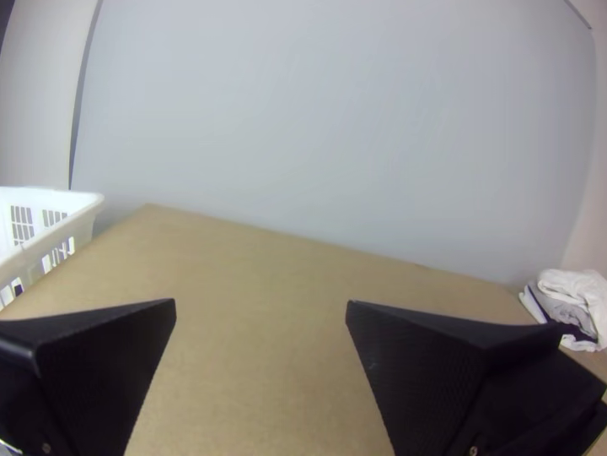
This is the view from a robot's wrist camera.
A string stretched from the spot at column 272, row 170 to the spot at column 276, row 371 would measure 55.1 cm.
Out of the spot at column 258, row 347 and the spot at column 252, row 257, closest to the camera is the spot at column 258, row 347.
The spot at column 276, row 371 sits 22.8 cm from the camera.
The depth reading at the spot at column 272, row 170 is 70.7 cm.
